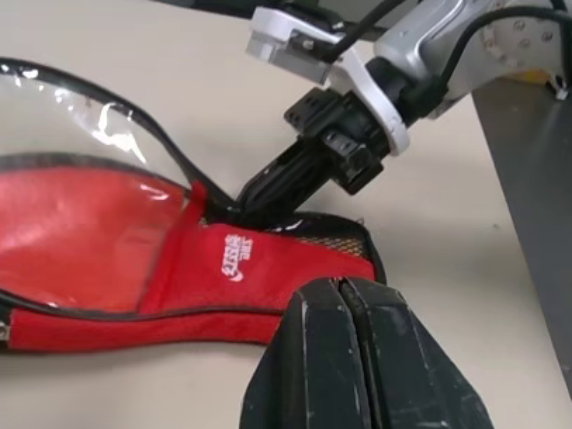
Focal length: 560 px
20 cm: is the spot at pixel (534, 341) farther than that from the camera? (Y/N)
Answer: Y
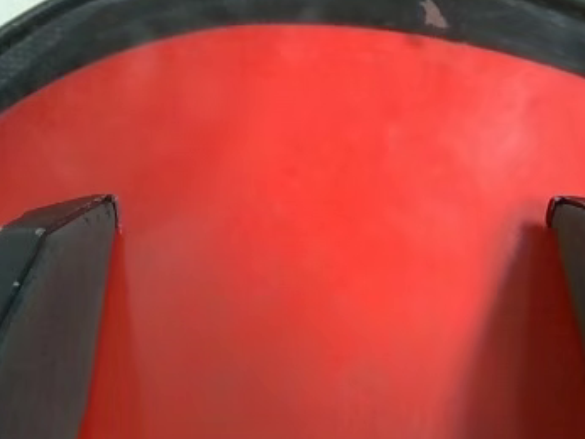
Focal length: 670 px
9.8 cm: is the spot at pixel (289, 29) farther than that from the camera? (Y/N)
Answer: Y
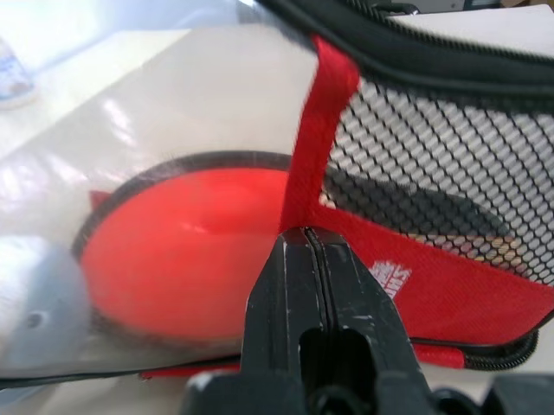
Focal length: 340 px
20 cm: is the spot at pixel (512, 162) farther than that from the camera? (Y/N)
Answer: N
